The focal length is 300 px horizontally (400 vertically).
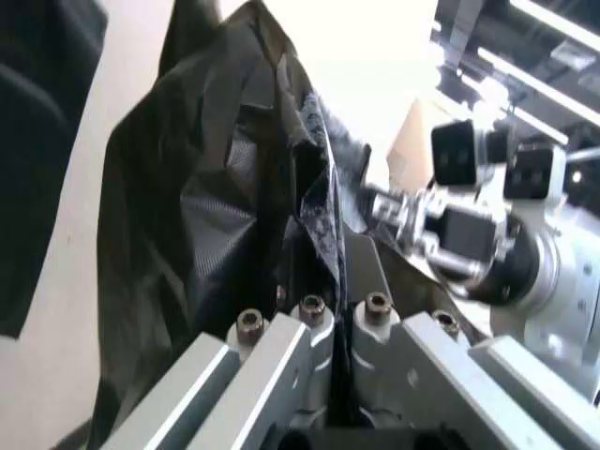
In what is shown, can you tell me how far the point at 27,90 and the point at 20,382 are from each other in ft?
1.29

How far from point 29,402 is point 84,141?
36.3cm

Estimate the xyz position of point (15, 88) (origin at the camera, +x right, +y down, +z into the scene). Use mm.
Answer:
(-249, -92, 267)

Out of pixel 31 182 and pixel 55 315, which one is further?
pixel 55 315

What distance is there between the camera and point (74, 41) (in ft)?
0.92

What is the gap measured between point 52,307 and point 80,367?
6.45 inches

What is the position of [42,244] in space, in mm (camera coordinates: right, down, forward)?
(-288, 14, 339)

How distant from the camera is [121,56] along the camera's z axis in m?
0.40

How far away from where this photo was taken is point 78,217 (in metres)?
0.44

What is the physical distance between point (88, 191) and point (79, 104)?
0.561ft

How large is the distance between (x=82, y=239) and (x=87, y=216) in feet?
0.10

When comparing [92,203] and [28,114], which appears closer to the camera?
[28,114]

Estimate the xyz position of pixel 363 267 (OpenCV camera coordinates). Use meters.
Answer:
(0.025, 0.012, 0.115)

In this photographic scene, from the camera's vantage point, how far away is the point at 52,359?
0.51m

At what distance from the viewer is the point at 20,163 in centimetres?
29.4

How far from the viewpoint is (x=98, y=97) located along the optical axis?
0.40m

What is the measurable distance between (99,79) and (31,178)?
0.14m

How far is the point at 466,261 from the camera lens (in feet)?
0.82

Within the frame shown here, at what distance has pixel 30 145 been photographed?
0.29 metres

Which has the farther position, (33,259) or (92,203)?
(92,203)

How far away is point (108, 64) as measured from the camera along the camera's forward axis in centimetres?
39.0
